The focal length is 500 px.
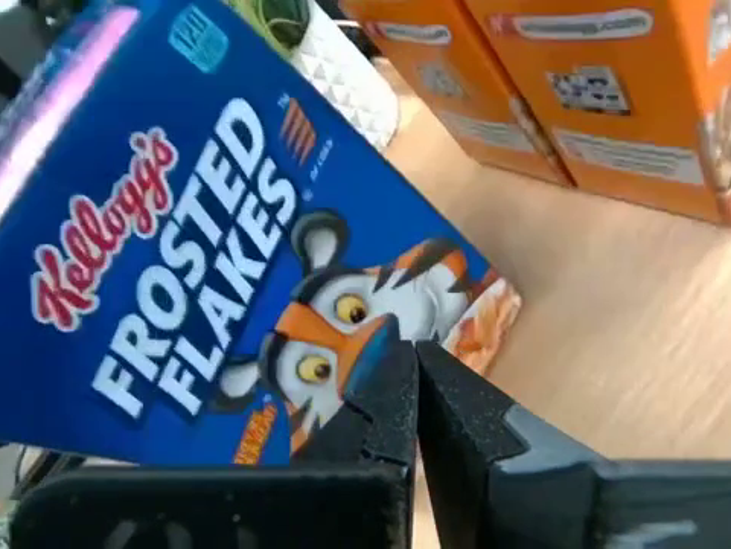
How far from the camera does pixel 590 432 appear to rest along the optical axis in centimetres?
12.0

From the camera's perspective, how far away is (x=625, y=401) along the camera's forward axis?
0.118 meters

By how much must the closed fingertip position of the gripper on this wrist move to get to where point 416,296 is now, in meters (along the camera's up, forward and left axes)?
(0.013, 0.021, -0.002)

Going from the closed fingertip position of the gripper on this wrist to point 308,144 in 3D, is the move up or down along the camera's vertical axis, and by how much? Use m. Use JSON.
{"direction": "up", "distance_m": 0.046}

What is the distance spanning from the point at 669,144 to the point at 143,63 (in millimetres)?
102

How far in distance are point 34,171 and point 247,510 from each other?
0.221ft

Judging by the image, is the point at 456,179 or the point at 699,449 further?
the point at 456,179

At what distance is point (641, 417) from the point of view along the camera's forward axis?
11.4 centimetres

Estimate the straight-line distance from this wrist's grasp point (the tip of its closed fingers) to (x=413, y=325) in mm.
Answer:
24

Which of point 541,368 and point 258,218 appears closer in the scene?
point 258,218

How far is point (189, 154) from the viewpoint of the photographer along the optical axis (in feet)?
0.290

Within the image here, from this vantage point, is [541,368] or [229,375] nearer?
[229,375]

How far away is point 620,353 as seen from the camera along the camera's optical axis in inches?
4.85

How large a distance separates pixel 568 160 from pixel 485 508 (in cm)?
10.6

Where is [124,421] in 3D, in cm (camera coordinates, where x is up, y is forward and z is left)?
(-2.9, 9.8, 4.8)

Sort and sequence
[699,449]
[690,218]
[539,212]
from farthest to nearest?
[539,212]
[690,218]
[699,449]

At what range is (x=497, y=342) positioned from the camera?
14.4cm

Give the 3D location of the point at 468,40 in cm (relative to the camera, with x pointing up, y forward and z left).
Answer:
(5.1, 10.8, -2.3)

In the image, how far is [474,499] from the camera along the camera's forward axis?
0.212 ft

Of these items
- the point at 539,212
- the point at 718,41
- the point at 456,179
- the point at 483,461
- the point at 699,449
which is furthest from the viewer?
the point at 456,179

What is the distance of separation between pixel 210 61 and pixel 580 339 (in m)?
0.110

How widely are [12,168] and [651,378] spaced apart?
5.34 inches

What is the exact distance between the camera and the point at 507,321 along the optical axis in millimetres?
145

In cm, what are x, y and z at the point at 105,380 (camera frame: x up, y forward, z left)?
(-2.0, 9.4, 4.9)

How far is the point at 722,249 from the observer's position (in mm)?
119

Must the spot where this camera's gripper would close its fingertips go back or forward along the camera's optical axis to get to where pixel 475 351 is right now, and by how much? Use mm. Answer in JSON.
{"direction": "forward", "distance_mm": 33}
